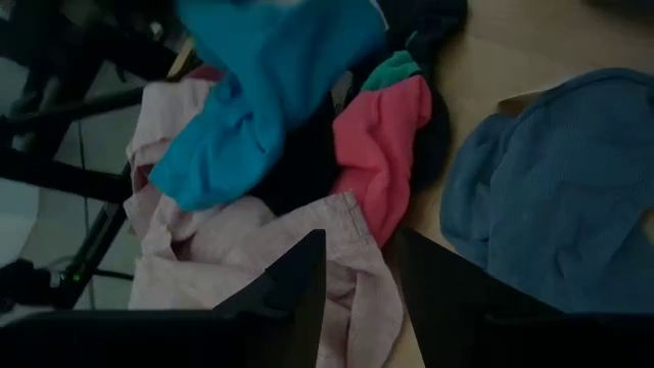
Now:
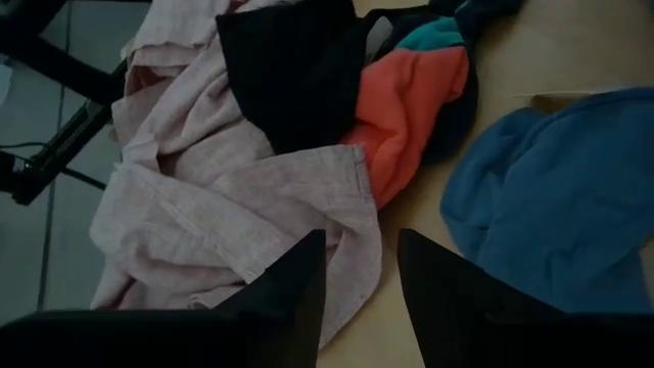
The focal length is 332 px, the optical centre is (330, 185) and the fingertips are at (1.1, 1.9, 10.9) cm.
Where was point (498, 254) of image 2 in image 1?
[504, 262]
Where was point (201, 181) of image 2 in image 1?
[216, 258]
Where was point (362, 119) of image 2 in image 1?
[345, 164]
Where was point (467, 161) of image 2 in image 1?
[454, 178]
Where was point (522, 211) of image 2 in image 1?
[514, 216]
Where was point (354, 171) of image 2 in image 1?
[349, 216]
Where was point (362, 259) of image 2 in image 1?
[382, 298]
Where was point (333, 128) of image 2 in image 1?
[322, 180]
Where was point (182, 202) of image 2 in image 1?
[201, 283]
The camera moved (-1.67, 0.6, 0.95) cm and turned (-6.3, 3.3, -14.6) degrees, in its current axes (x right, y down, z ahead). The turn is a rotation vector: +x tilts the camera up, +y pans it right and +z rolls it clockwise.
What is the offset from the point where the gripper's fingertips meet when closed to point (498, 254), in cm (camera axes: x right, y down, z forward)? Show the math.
Match in image 1: (504, 262)
Lens distortion: small
Corrected for the turn = (504, 262) rotated by (6.3, -3.3, 14.6) degrees = (458, 260)
Parallax in x = 458 − 498 = -40 px
Pixels from centre = 458 − 330 = 128 px
Depth = (focal length × move right − pixels from centre × move ahead) / parallax = (332 × (-1.67) − 128 × 0.95) / (-40) = (-554.44 − 121.6) / (-40) = -676.04 / (-40) = 16.9 cm
Right of the camera = (x − centre x) × depth / focal length = (498 − 330) × 16.9 / 332 = 8.6 cm
Down from the camera = (y − centre y) × depth / focal length = (254 − 185) × 16.9 / 332 = 3.5 cm
Offset = (right, down, depth) − fingertips = (8.6, 3.5, 16.9) − (1.1, 1.9, 10.9) = (7.5, 1.6, 6.0) cm
Would closing now pinch that exact spot? no
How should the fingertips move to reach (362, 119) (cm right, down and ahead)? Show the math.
Match in image 1: (345, 164)
Lens distortion: small
Corrected for the turn = (345, 164) rotated by (6.3, -3.3, 14.6) degrees = (336, 129)
Parallax in x = 336 − 362 = -26 px
Pixels from centre = 336 − 330 = 6 px
Depth = (focal length × move right − pixels from centre × move ahead) / parallax = (332 × (-1.67) − 6 × 0.95) / (-26) = (-554.44 − 5.7) / (-26) = -560.14 / (-26) = 21.5 cm
Right of the camera = (x − centre x) × depth / focal length = (362 − 330) × 21.5 / 332 = 2.1 cm
Down from the camera = (y − centre y) × depth / focal length = (119 − 185) × 21.5 / 332 = -4.3 cm
Offset = (right, down, depth) − fingertips = (2.1, -4.3, 21.5) − (1.1, 1.9, 10.9) = (1.0, -6.2, 10.6) cm
Would closing now pinch that exact spot? no
